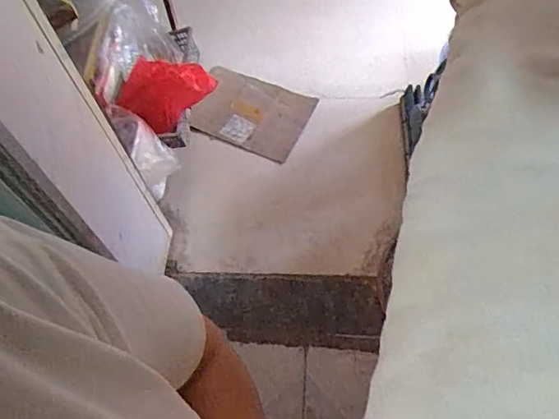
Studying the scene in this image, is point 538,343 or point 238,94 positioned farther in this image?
point 238,94

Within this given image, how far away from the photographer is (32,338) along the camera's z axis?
0.726 feet

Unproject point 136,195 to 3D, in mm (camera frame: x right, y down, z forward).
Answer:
(-370, -35, 1294)

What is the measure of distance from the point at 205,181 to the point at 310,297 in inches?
20.53

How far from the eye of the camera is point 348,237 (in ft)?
5.11

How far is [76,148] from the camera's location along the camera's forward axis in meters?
1.06

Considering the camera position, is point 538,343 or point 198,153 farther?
point 198,153

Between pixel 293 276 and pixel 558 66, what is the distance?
1334mm

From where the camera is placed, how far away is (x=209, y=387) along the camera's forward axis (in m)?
0.38

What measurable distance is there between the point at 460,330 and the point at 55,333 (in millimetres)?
180

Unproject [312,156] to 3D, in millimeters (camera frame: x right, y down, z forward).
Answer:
(114, -182, 1708)

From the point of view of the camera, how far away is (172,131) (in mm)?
1510

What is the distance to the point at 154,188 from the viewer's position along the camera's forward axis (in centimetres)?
144.4

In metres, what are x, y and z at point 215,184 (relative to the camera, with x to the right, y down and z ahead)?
(-0.214, -0.084, 1.674)

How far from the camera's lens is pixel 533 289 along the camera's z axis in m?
0.19

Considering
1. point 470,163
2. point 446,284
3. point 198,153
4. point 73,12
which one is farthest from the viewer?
point 198,153

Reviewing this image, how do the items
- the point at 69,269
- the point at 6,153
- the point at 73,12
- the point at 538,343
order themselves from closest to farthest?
the point at 538,343
the point at 69,269
the point at 6,153
the point at 73,12

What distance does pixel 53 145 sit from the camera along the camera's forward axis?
1.02 m

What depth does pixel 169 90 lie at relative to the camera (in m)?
1.44

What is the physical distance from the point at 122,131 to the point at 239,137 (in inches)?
18.98

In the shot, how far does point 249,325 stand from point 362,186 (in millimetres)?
576

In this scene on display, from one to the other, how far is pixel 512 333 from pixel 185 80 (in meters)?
1.35
